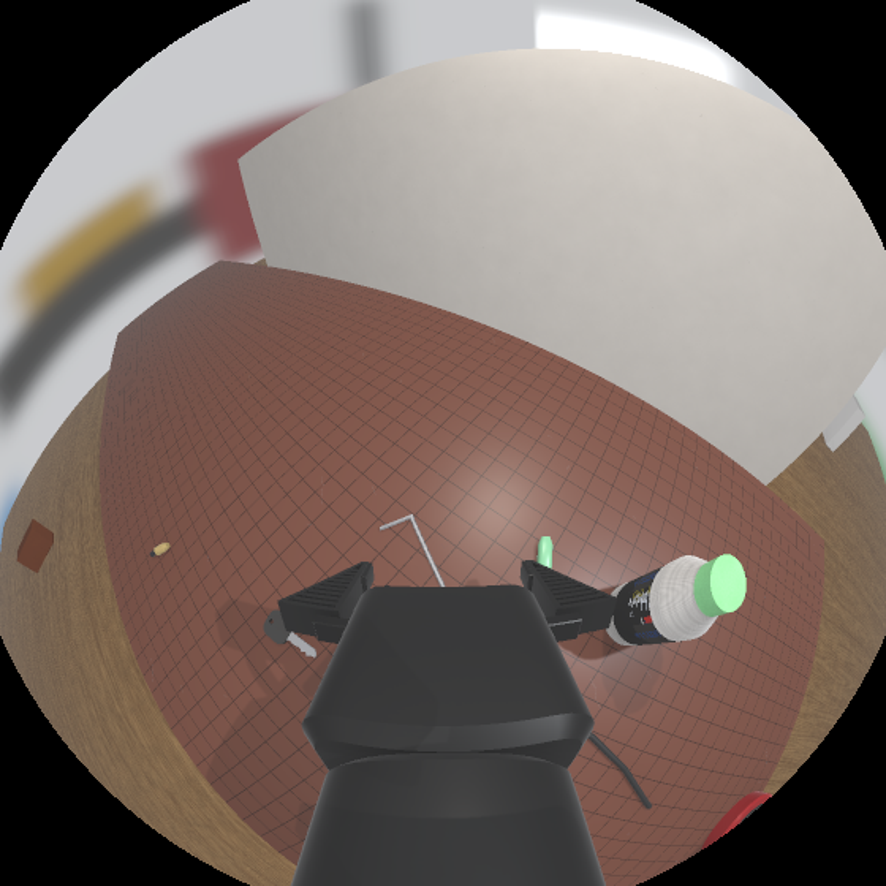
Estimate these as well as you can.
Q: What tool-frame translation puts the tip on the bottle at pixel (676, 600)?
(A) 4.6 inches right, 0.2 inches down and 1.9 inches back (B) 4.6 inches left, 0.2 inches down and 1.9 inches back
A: A
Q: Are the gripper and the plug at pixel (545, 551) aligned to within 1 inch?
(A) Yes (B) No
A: B
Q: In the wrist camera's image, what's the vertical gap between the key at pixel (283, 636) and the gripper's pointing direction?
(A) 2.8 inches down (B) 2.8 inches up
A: A
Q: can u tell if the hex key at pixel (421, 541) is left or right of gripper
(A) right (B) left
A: B
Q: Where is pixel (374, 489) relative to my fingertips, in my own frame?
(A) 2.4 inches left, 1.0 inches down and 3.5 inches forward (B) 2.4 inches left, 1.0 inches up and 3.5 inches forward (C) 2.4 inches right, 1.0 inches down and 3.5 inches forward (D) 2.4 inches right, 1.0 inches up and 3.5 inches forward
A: B
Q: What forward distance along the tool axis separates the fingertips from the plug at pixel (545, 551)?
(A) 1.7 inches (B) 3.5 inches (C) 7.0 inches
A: A
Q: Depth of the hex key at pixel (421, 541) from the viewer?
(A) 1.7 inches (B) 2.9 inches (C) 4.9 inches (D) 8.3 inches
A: D
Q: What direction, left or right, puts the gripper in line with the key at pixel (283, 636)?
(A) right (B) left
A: B
